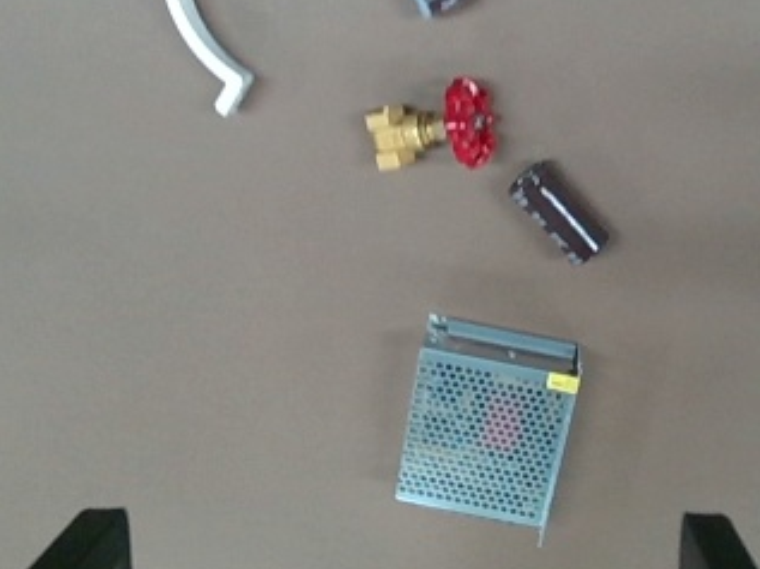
(1) Is the perforated metal box located at (x=495, y=392) narrower than 3 inches or not?
Solution: no
(2) Assuming the red-handled brass valve located at (x=403, y=130) stays put, should the perforated metal box located at (x=495, y=392) be carried down or up in the picture to reach it?
Solution: up
(3) Camera stays still; the perforated metal box located at (x=495, y=392) moves. Right or left to be horizontally centred?
Solution: left
